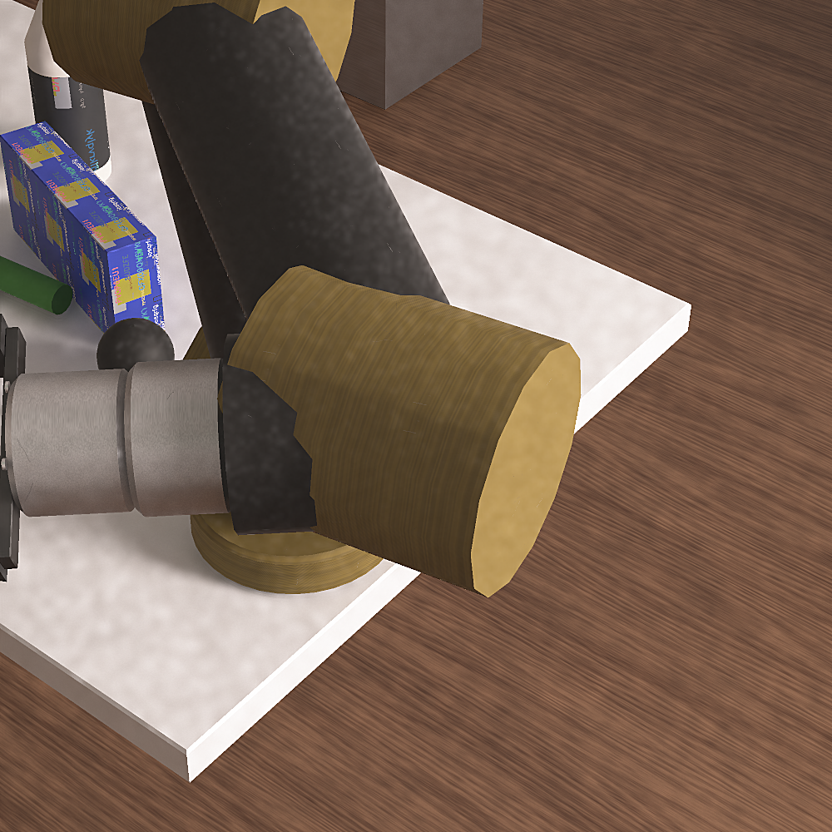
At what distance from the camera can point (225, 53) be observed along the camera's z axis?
2.771ft

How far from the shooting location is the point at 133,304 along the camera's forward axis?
1.37 meters

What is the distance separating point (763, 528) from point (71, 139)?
1162 millimetres

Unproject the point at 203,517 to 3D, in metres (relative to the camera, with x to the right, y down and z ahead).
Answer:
(-0.140, 0.067, 1.204)

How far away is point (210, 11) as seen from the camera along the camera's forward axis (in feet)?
2.83

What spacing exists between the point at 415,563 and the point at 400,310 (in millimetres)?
102

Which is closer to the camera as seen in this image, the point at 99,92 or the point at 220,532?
the point at 220,532

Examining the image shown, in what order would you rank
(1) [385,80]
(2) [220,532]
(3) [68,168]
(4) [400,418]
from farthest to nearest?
(1) [385,80] > (3) [68,168] > (2) [220,532] > (4) [400,418]

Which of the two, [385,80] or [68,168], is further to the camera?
[385,80]

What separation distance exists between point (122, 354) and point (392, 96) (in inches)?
73.14

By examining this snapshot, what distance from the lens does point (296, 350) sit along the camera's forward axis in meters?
0.73

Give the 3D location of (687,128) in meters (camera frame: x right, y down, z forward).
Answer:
(0.456, -0.483, 3.071)

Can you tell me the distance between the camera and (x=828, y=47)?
10.779ft

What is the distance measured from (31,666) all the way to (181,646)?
3.94 inches

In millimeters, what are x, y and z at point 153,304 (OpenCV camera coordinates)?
(-199, -84, 1383)

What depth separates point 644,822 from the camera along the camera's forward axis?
1.99 m

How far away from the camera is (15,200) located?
147.5 centimetres

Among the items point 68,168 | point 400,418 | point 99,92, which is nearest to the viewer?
point 400,418

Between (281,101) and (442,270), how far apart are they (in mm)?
657

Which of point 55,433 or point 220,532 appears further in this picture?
point 220,532

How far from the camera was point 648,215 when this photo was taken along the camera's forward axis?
2874mm

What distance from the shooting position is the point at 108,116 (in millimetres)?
1644

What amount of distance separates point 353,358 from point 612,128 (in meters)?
2.42
